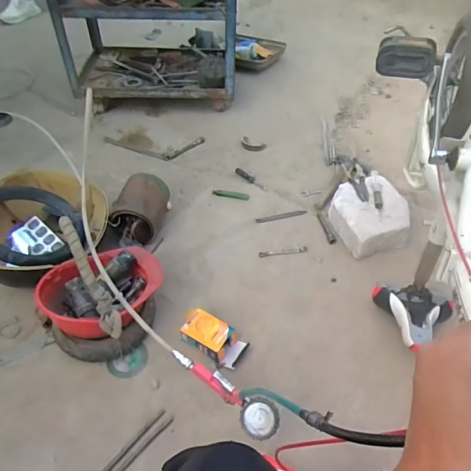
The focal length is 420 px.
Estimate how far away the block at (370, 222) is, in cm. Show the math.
Edges: (330, 224), (407, 203)
Actual size across the line of sight ≈ 23.1 cm
Apparent size = √((407 - 330)² + (224 - 203)²) = 80 px
Depth = focal length · actual size / apparent size = 420 · 23.1 / 80 = 121.3 cm
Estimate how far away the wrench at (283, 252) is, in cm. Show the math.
Edges: (258, 255), (307, 249)
Actual size across the line of sight ≈ 14.2 cm
Apparent size = √((307 - 258)² + (255 - 249)²) = 49 px
Depth = focal length · actual size / apparent size = 420 · 14.2 / 49 = 121.7 cm
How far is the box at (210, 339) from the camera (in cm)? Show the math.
Edges: (186, 317), (240, 358)
Actual size across the line of sight ≈ 16.1 cm
Apparent size = √((240 - 186)² + (358 - 317)²) = 68 px
Depth = focal length · actual size / apparent size = 420 · 16.1 / 68 = 99.4 cm
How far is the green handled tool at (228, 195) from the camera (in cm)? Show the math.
Edges: (212, 191), (249, 197)
Actual size across the line of sight ≈ 12.5 cm
Apparent size = √((249 - 212)² + (197 - 191)²) = 37 px
Depth = focal length · actual size / apparent size = 420 · 12.5 / 37 = 141.9 cm
